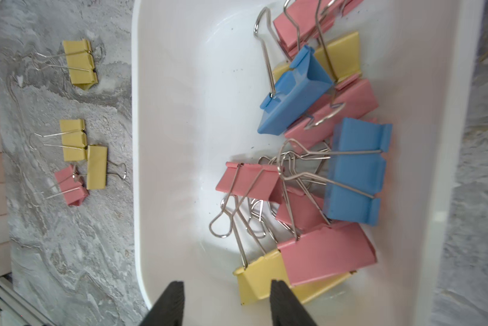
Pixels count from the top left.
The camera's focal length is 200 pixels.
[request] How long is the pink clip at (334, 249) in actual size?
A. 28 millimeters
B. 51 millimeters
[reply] B
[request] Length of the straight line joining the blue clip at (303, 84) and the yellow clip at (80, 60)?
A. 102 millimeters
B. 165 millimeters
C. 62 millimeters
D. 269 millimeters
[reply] D
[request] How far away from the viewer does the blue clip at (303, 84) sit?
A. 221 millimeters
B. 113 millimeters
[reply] B
